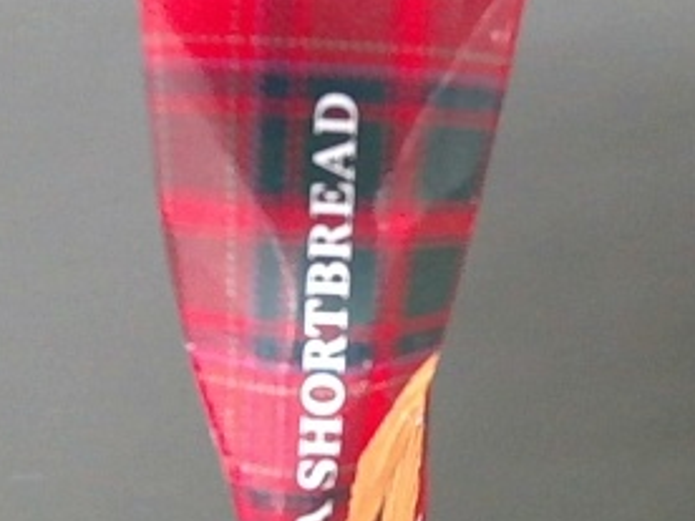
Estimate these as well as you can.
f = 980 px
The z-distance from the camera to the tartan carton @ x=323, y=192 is 105 mm.
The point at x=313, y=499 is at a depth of 111 mm.
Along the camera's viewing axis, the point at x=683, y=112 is 540 mm out.
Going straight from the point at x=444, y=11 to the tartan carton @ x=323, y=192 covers 23 mm.
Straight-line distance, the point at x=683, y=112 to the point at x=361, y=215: 478 mm.
